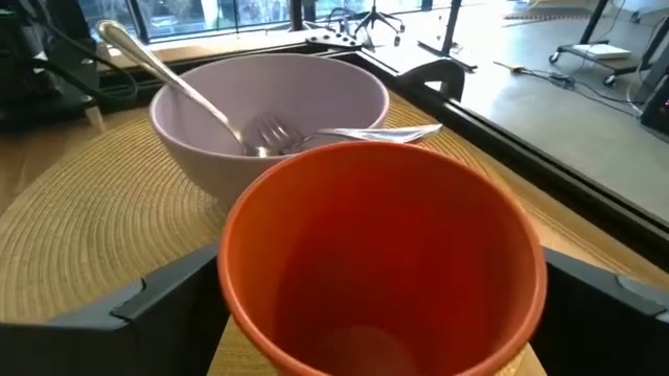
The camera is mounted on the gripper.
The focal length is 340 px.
does the fork at (350, 133) sit further than 7 cm away from the lens
=> yes
How much further from the lens than the spoon at (171, 77) is the spot at (500, 72)? Answer in a sentence.
=> That's about 240.9 cm.
Which is closer to the camera if you compare the spot at (132, 89) and the spot at (647, 217)? Answer in a sentence.
=> The spot at (647, 217) is in front.
Depth to the spot at (450, 185), please. Tell me briefly.
=> 10.2 cm or so.
I want to know how far the spot at (527, 65) is from the camera. Answer in a sentence.
=> It's 276.0 cm away.
Could you work out the distance between the spot at (360, 299) and the fork at (350, 133)? Tell me briefly.
=> Around 8.6 cm.
What is the depth value of the spot at (360, 299)? Tell me briefly.
=> Close to 14.1 cm.
